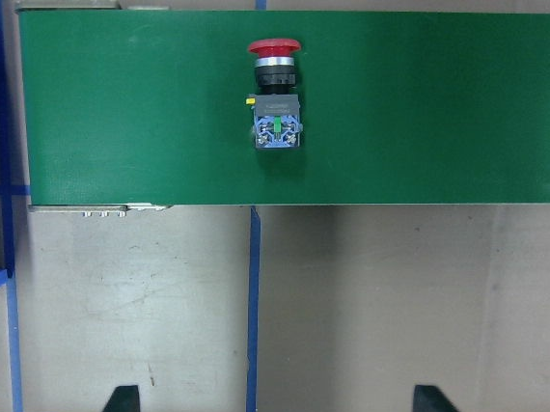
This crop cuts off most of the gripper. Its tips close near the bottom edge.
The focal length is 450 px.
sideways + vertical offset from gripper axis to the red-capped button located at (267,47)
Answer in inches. Right: 0.1 in; up: 7.0 in.
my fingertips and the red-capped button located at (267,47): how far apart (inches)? 10.6 in.
